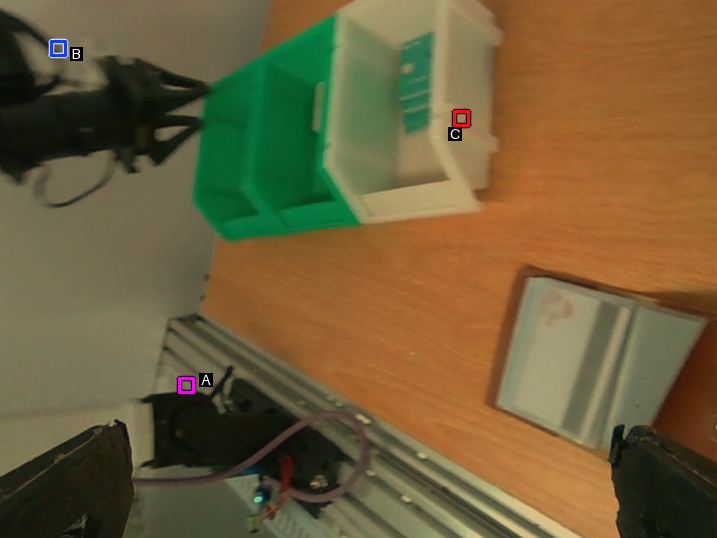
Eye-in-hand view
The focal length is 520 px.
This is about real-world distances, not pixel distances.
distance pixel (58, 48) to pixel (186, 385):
0.448 metres
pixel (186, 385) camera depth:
0.717 metres
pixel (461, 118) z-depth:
0.364 metres
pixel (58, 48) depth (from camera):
0.615 metres
